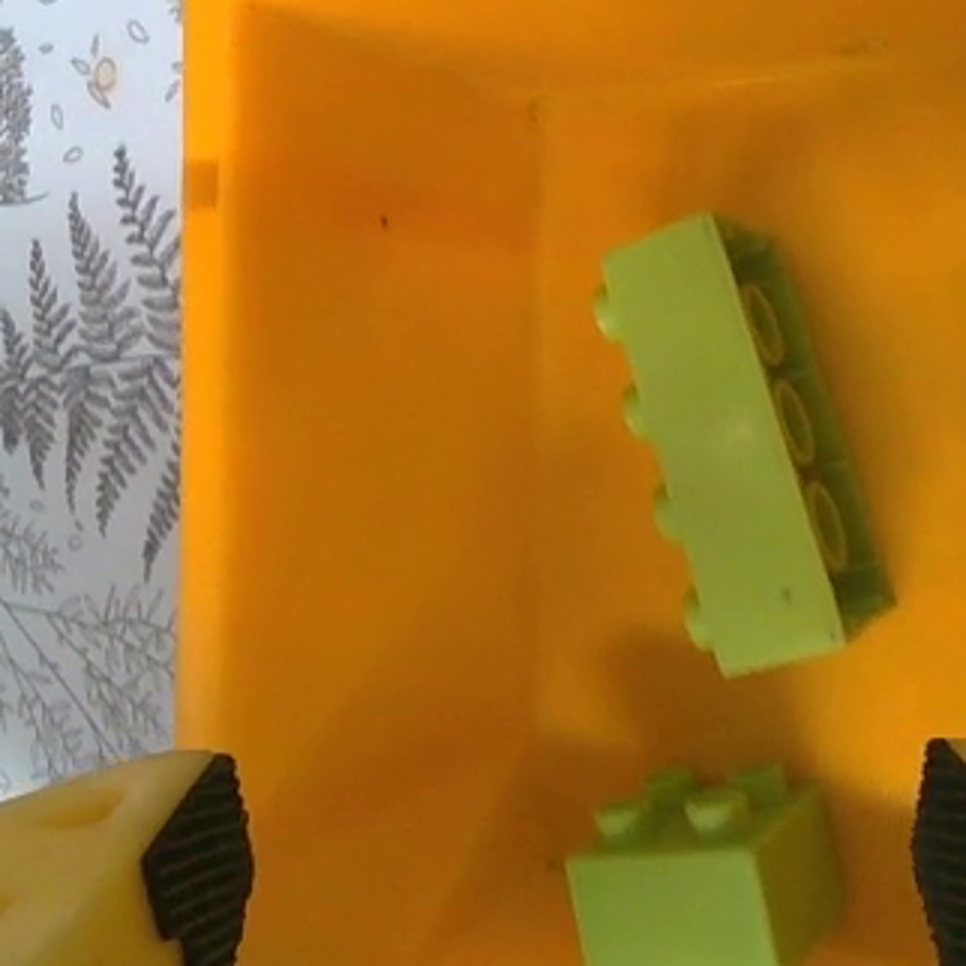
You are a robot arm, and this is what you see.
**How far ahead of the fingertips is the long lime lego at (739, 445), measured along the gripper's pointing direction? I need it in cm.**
around 7.4 centimeters

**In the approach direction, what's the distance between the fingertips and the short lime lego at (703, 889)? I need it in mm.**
around 48 millimeters

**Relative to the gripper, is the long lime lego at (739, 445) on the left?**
nope

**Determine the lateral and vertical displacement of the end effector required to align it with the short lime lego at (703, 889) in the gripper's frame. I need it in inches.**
0.7 inches to the right, 2.6 inches down

